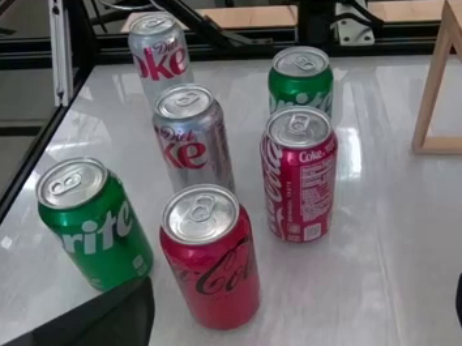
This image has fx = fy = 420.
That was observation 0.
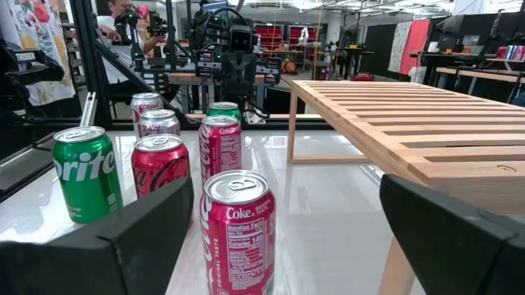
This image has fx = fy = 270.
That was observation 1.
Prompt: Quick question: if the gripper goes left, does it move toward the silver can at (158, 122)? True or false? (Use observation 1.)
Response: True.

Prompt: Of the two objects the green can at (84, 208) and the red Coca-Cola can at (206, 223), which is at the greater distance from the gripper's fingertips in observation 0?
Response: green can

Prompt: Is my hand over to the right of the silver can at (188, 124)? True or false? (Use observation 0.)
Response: True.

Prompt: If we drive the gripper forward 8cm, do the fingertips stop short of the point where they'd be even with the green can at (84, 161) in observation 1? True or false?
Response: True.

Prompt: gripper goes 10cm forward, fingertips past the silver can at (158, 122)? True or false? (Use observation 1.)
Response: False.

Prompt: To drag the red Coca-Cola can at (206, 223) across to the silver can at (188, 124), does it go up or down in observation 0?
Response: up

